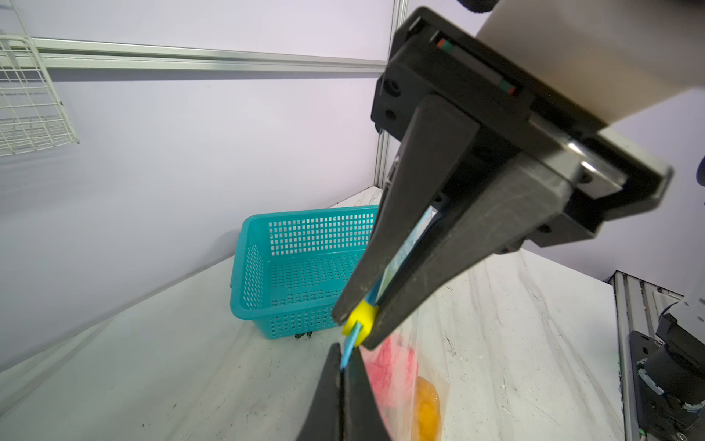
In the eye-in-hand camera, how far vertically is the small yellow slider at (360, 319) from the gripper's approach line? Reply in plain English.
According to the wrist camera, the small yellow slider at (360, 319) sits relative to the claw's center line at 1.8 cm up.

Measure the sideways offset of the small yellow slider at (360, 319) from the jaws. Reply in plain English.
Measured left/right from the fingertips, the small yellow slider at (360, 319) sits 0.6 cm to the right.

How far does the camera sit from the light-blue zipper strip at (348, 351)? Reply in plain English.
The depth of the light-blue zipper strip at (348, 351) is 8.6 cm.

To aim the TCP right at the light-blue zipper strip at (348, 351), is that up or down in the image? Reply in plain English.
Aiming the end effector at the light-blue zipper strip at (348, 351) requires, in the camera image, a move up.

